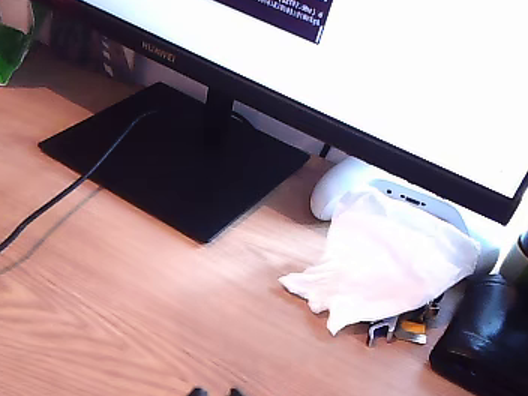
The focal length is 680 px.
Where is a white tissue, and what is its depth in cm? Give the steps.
Position in the image: (393, 255)
Opposite edges: (331, 333), (425, 212)
Apparent size = √((425 - 331)² + (333 - 212)²) = 153 px
True size ≈ 11.2 cm
Depth = focal length · true size / apparent size = 680 · 11.2 / 153 = 49.8 cm
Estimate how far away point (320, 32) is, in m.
0.443
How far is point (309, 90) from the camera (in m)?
0.463
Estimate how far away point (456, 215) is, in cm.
53.7
